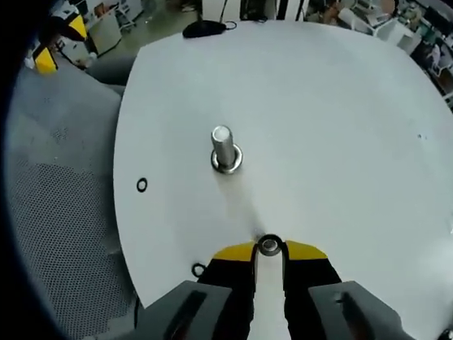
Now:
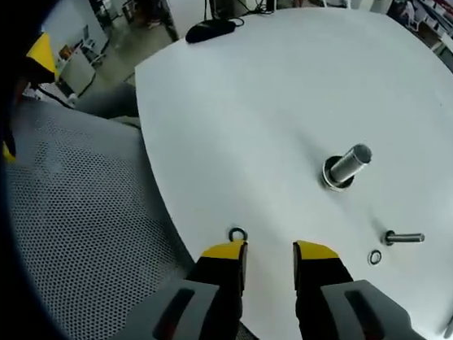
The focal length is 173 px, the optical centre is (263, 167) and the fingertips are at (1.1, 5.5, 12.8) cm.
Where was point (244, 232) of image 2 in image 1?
[147, 183]
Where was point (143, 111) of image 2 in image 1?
[129, 88]
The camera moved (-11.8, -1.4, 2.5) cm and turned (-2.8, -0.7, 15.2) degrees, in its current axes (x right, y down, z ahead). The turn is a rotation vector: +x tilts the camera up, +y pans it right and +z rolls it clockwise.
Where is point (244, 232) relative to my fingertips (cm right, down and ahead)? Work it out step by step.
In image 1: (147, 183)
Lens distortion: too large to triangulate
Estimated depth ≈ 16.4 cm
Right of the camera ≈ -1.9 cm
Down from the camera ≈ 6.5 cm
From the fingertips = (right, down, depth) - fingertips = (-1.9, 6.5, 16.4) - (1.1, 5.5, 12.8) = (-3.0, 1.0, 3.6) cm
Between the fingers? no
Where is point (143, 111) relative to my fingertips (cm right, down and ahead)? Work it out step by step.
In image 1: (129, 88)
Lens distortion: too large to triangulate
Estimated depth ≈ 22.0 cm
Right of the camera ≈ -19.5 cm
Down from the camera ≈ -9.1 cm
From the fingertips = (right, down, depth) - fingertips = (-19.5, -9.1, 22.0) - (1.1, 5.5, 12.8) = (-20.6, -14.6, 9.2) cm
Between the fingers? no
